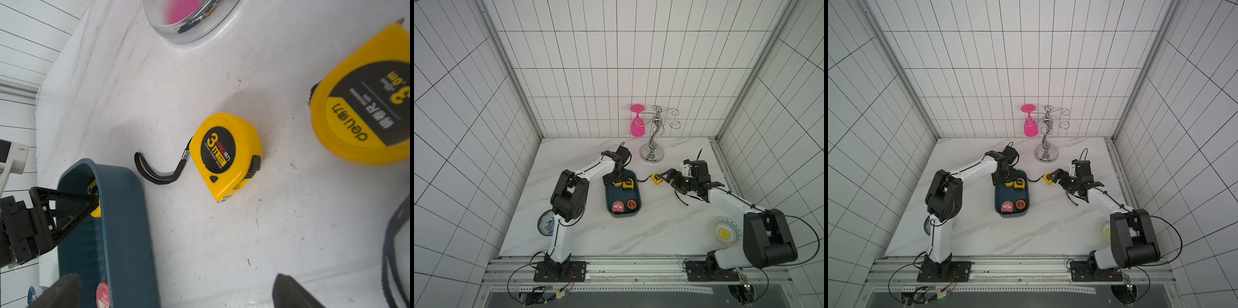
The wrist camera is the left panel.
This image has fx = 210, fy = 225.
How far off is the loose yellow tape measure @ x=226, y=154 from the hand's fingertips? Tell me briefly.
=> Distance is 97 mm.
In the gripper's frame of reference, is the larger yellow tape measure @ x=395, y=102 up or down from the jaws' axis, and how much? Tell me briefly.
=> Shift 68 mm up to line up.
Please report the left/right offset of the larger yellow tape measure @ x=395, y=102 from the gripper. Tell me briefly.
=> 102 mm right, more or less.
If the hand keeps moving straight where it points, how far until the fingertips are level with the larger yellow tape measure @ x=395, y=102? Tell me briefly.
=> 40 mm from the fingertips.
